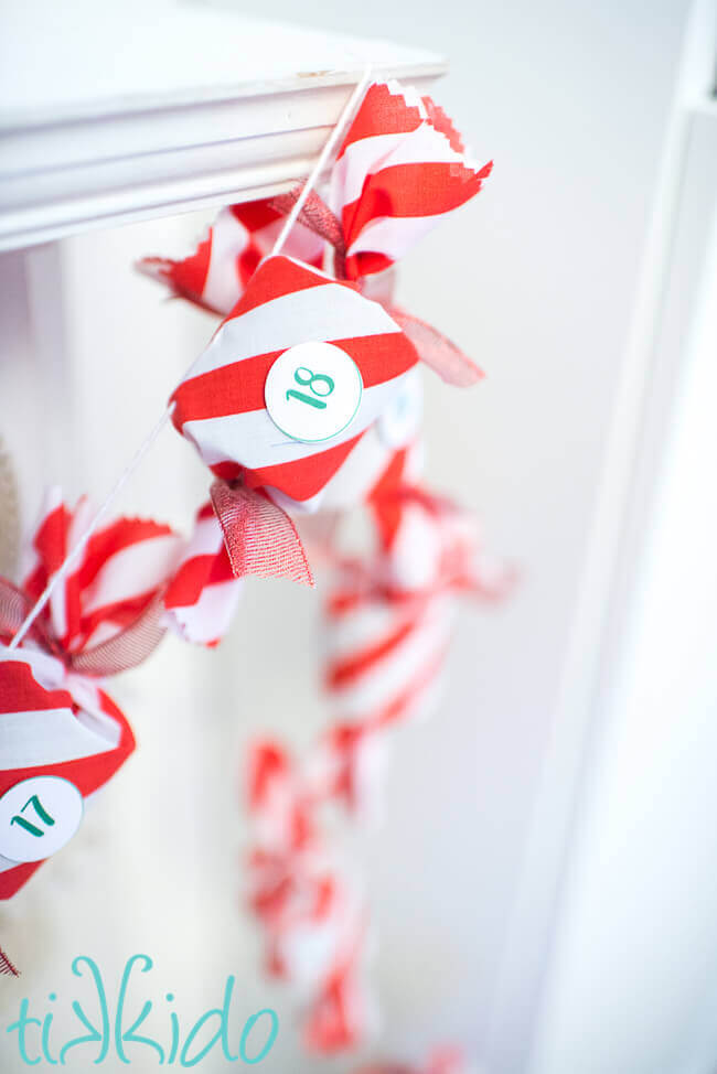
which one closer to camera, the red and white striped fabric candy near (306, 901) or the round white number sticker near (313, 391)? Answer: Out of the red and white striped fabric candy near (306, 901) and the round white number sticker near (313, 391), closest to the camera is the round white number sticker.
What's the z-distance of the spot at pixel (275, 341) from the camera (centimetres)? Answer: The distance from the camera to the spot at pixel (275, 341) is 28.0 centimetres.
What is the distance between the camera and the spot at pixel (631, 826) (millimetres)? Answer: The distance between the lens and the spot at pixel (631, 826) is 423 millimetres.
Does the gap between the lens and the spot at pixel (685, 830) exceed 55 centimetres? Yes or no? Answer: no
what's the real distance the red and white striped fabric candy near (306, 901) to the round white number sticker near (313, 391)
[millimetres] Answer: The segment joining the red and white striped fabric candy near (306, 901) and the round white number sticker near (313, 391) has a length of 345 millimetres.
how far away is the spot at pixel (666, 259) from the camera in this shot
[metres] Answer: Seen from the camera, the spot at pixel (666, 259) lies at a depth of 0.399 metres.
